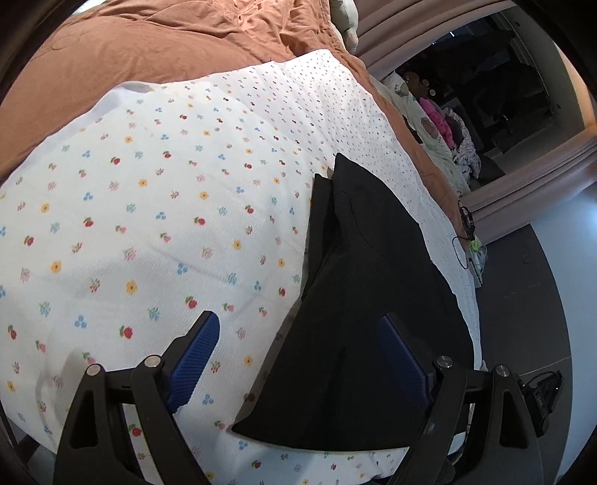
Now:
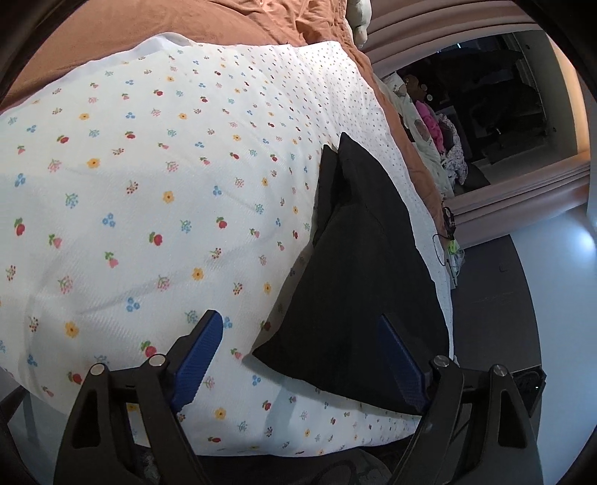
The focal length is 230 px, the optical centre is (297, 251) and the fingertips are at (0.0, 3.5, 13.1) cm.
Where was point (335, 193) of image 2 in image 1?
[328, 232]
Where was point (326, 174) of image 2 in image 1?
[318, 209]
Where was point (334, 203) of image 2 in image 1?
[326, 247]
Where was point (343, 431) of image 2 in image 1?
[347, 474]
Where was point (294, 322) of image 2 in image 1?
[280, 382]
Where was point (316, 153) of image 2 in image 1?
[305, 187]
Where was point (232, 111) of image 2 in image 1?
[200, 161]
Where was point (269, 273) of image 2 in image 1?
[249, 345]
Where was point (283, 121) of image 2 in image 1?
[264, 157]
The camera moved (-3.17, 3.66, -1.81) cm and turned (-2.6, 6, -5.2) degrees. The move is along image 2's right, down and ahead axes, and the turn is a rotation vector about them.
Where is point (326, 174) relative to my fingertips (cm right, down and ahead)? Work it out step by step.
Match in image 1: (318, 209)
Lens distortion: small
With the camera's turn undone = (318, 209) rotated by (2.6, -6, 5.2) degrees = (298, 199)
Parallax in x = 298 - 326 = -28 px
Pixels from centre = 298 - 297 = 1 px
Depth = (focal length · move right - pixels from centre · move ahead) / parallax = (230 · (-3.17) - 1 · (-1.81)) / (-28) = (-729.1 - (-1.81)) / (-28) = -727.29 / (-28) = 26.0 cm
Right of the camera ≈ 3.4 cm
Down from the camera ≈ -9.0 cm
From the fingertips = (right, down, depth) - fingertips = (3.4, -9.0, 26.0) - (0.0, 3.5, 13.1) = (3.4, -12.5, 12.9) cm
Is that point where the fingertips would close? no
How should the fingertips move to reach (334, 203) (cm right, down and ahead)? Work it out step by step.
Match in image 1: (326, 247)
Lens distortion: small
With the camera's turn undone = (326, 247) rotated by (2.6, -6, 5.2) degrees = (303, 238)
Parallax in y = 238 - 203 = 35 px
Pixels from centre = 238 - 251 = -13 px
Depth = (focal length · move down - pixels from centre · move ahead) / parallax = (230 · 3.66 - (-13) · (-1.81)) / 35 = (841.8 - 23.53) / 35 = 818.27 / 35 = 23.4 cm
Right of the camera = (x - centre x) · depth / focal length = (334 - 297) · 23.4 / 230 = 3.8 cm
Down from the camera = (y - centre y) · depth / focal length = (203 - 251) · 23.4 / 230 = -4.9 cm
From the fingertips = (right, down, depth) - fingertips = (3.8, -4.9, 23.4) - (0.0, 3.5, 13.1) = (3.8, -8.4, 10.3) cm
Is that point where the fingertips would close? no
